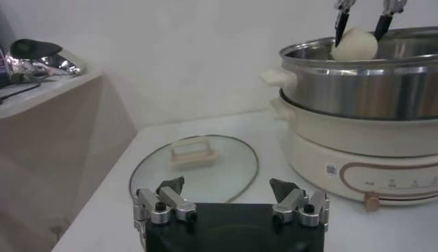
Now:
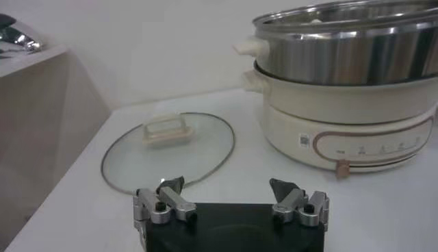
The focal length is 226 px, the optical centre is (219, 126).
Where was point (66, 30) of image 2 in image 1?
[104, 56]
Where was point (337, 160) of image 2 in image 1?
[366, 192]
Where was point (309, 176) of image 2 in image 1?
[335, 206]
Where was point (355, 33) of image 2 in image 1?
[382, 71]
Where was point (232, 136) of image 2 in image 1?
[256, 162]
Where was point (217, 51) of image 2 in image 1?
[241, 75]
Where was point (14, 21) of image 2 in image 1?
[61, 49]
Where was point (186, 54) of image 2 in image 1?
[211, 78]
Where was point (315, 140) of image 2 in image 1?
[342, 170]
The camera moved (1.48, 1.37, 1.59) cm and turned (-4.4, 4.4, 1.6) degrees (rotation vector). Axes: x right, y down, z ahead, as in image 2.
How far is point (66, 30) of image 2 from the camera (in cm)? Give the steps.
In image 1: (104, 56)
Lens distortion: small
With the camera's turn undone = (104, 56) rotated by (4.4, -4.4, -1.6) degrees = (75, 37)
Shift in x = 75 - 66 = 9 px, too small to triangulate
Depth by eye ≈ 60.3 cm
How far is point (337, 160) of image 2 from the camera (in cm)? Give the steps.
In image 1: (366, 192)
Lens distortion: small
With the camera's turn undone = (366, 192) rotated by (4.4, -4.4, -1.6) degrees = (342, 167)
Shift in y = 167 - 160 = 7 px, too small to triangulate
Depth by eye ≈ 32.4 cm
